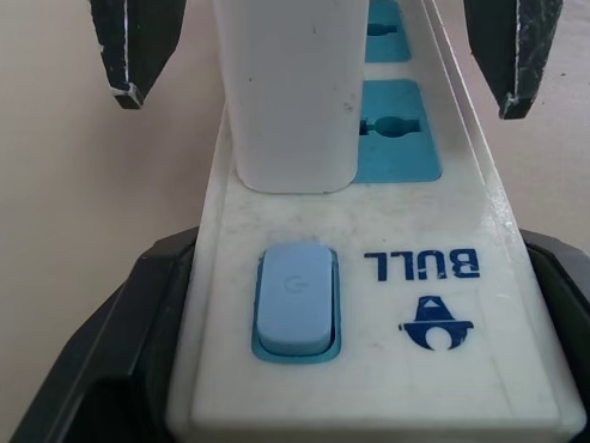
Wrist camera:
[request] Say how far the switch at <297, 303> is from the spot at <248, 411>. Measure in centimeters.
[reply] 1.6 centimeters
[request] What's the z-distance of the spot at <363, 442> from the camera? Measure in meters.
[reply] 0.065 meters
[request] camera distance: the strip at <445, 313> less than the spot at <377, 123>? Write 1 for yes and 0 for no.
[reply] 1
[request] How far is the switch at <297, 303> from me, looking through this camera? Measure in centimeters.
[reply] 7.1 centimeters
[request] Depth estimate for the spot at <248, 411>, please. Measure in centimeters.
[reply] 6.4 centimeters
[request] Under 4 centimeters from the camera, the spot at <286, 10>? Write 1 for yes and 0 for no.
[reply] 0
